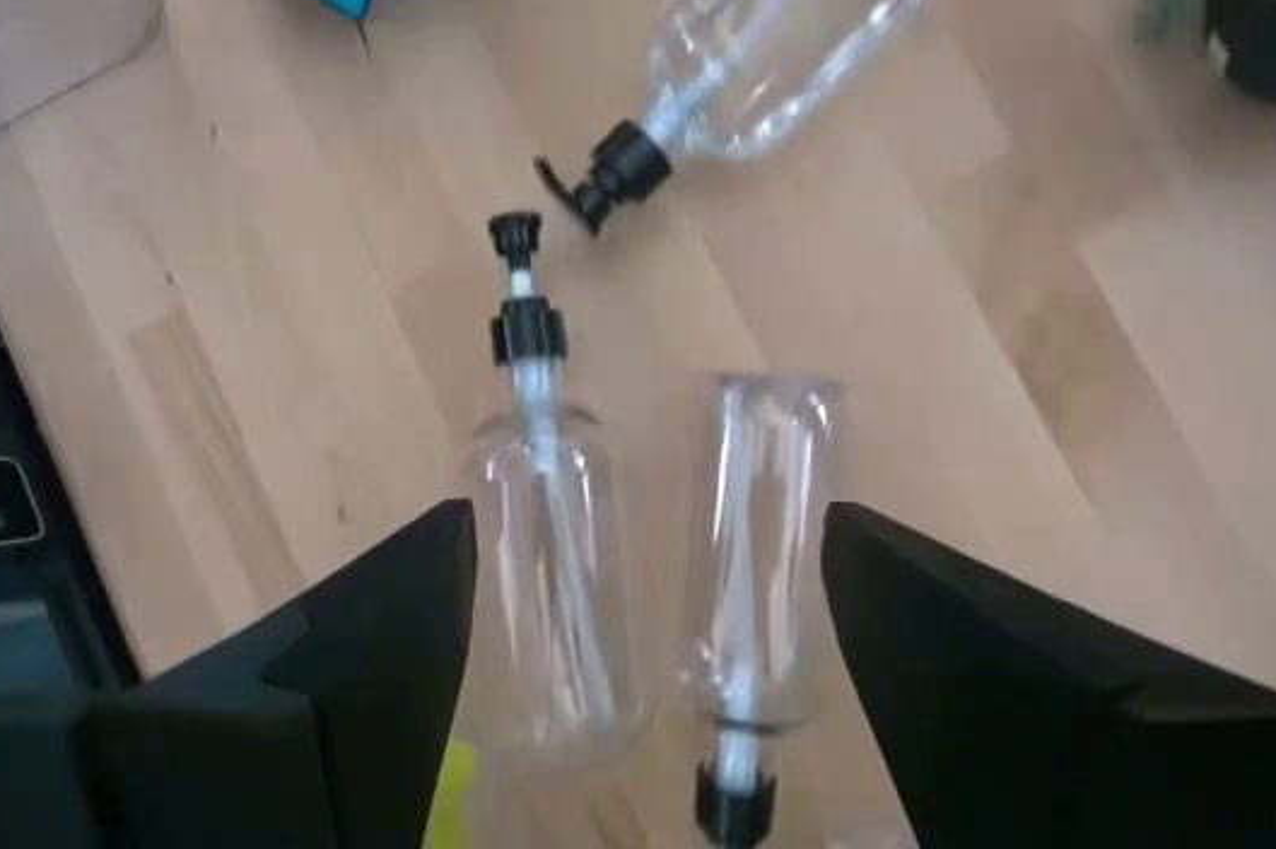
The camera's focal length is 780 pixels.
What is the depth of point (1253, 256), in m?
0.32
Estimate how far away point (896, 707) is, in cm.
8.7
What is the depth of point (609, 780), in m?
0.33
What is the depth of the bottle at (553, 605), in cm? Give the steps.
Physical size ≈ 19.2 cm
Edge pixels: (553, 307), (553, 768)
Size in the image = 768 − 307 = 461 px
Distance from the camera = focal length × physical size ÷ size in the image = 780 × 19.2 ÷ 461 = 32.5 cm
